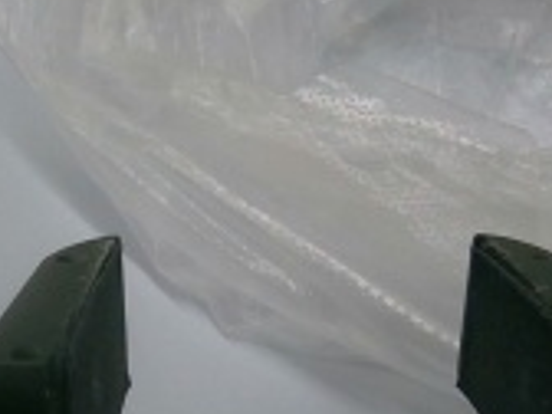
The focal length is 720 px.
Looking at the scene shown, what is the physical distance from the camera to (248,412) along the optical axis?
0.532 ft

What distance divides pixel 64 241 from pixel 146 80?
0.056 meters

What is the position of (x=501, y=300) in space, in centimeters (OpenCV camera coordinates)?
(2.9, 1.2, 9.2)

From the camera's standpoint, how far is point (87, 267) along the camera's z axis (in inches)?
3.62

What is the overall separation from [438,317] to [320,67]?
0.082 metres

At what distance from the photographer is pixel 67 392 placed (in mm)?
71

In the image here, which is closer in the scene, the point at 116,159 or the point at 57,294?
the point at 57,294

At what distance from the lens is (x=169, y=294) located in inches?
7.22

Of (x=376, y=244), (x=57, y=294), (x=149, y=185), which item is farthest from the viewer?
(x=149, y=185)

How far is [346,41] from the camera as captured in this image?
20.6cm

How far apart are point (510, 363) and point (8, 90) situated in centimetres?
19.5

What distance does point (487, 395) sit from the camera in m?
0.096

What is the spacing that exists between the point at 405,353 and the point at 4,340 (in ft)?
0.352

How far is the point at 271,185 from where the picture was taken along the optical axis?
192 mm

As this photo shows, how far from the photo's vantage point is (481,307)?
0.325 feet

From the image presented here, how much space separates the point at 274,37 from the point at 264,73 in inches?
0.42

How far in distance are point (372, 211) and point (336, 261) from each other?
0.053ft

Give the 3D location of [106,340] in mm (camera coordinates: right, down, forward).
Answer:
(-22, 17, 91)

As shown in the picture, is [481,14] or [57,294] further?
[481,14]

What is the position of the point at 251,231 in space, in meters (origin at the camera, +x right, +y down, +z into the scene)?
(-0.007, 0.007, 0.187)

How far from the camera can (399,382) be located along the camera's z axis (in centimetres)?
15.9

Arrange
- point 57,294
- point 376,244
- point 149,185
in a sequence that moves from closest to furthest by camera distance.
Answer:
point 57,294 → point 376,244 → point 149,185
